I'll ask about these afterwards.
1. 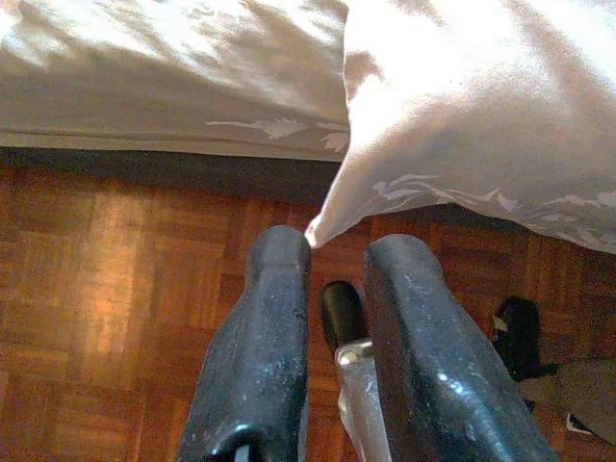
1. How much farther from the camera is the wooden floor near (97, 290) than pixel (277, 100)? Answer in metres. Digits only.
0.399
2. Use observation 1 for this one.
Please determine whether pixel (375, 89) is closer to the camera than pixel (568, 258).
Yes
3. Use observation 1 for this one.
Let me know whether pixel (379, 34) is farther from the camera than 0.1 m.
Yes
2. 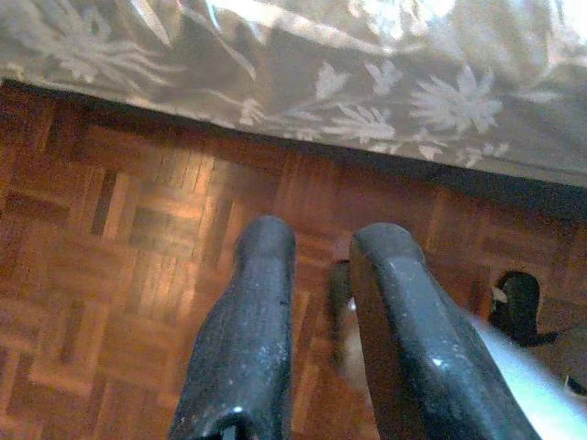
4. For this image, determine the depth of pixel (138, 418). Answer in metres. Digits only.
0.711
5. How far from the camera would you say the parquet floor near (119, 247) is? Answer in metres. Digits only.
0.707
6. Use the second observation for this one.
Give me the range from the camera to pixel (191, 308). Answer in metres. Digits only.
0.698
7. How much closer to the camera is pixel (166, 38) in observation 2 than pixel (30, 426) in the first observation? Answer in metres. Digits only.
0.390
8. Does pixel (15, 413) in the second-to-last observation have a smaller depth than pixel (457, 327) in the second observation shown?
No
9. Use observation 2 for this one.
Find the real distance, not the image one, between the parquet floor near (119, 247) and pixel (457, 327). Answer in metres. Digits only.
0.744
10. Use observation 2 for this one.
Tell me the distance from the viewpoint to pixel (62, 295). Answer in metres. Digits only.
0.714
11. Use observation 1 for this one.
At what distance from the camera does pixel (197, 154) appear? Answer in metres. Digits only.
0.428
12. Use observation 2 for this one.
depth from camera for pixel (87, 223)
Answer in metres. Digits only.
0.711
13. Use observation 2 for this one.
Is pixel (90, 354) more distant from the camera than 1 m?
No
